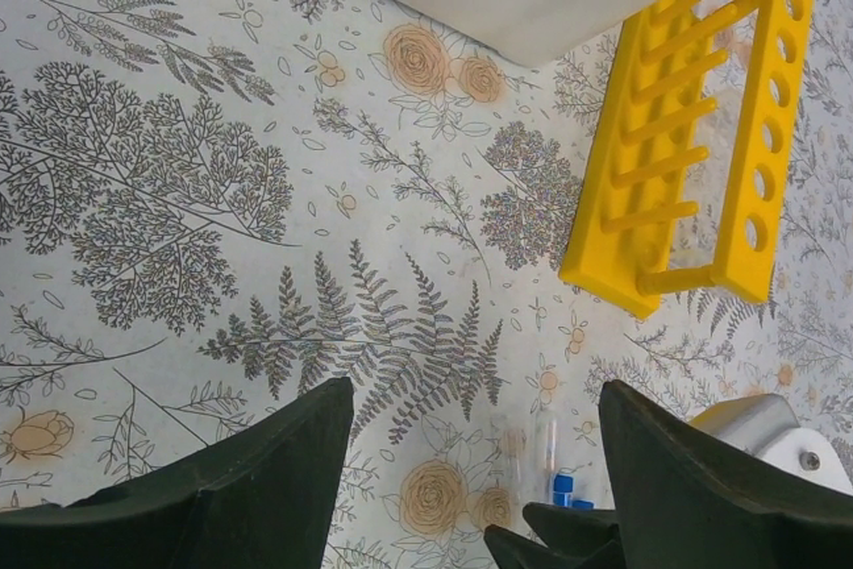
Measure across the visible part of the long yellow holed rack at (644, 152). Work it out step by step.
True span ≈ 11.7 cm
Edges: (595, 136), (786, 169)
Span in the image = √((786 - 595)² + (169 - 136)²) = 194 px
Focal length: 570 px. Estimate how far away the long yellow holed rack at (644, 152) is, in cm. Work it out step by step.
Distance = focal length × true span / span in the image = 570 × 11.7 / 194 = 34.4 cm
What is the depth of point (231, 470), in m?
0.087
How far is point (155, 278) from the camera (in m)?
0.238
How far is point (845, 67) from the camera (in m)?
0.571
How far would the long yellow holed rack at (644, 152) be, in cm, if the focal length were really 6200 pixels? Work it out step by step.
Distance = focal length × true span / span in the image = 6200 × 11.7 / 194 = 373.9 cm
